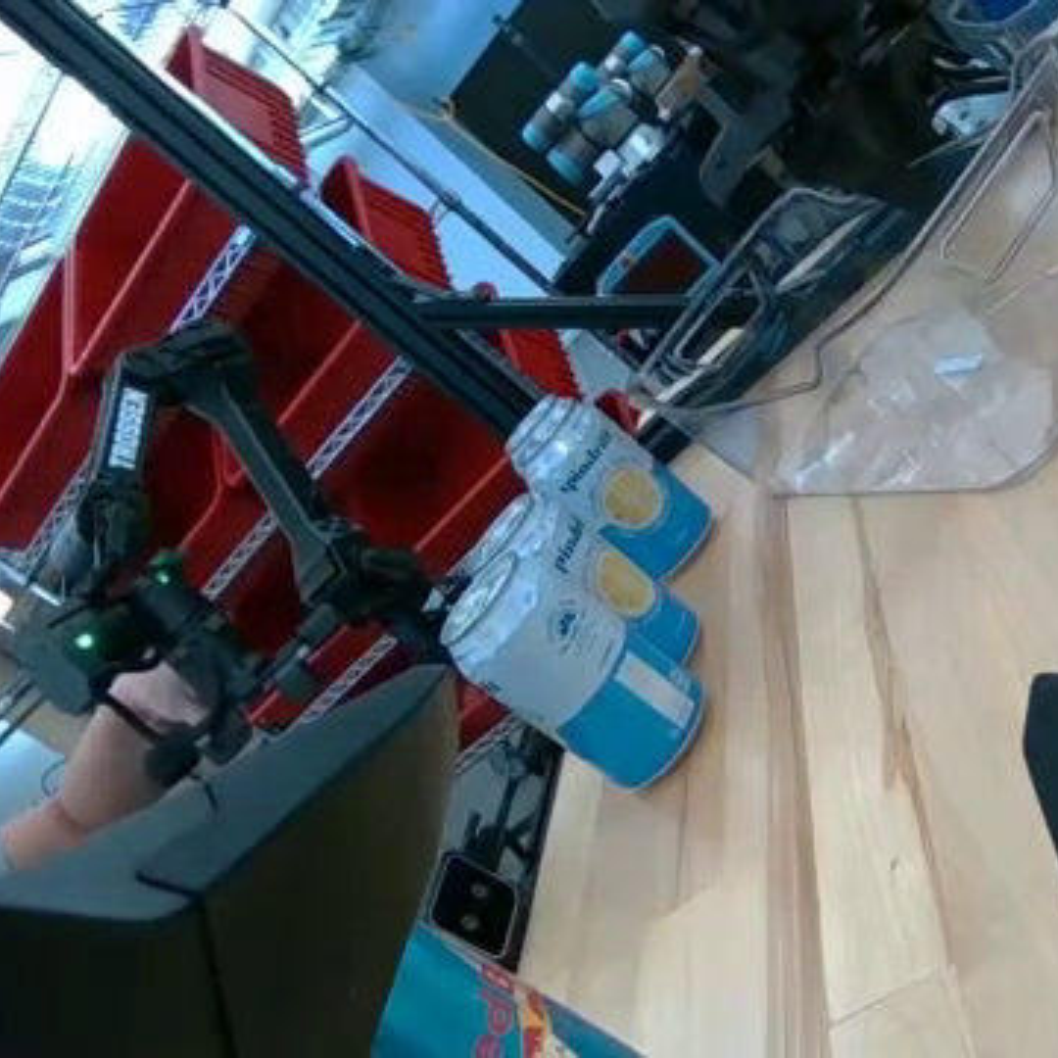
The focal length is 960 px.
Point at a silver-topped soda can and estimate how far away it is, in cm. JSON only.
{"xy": [545, 648], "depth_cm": 42.7}
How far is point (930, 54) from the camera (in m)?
0.534
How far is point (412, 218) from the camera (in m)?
2.043
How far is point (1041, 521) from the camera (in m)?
0.360
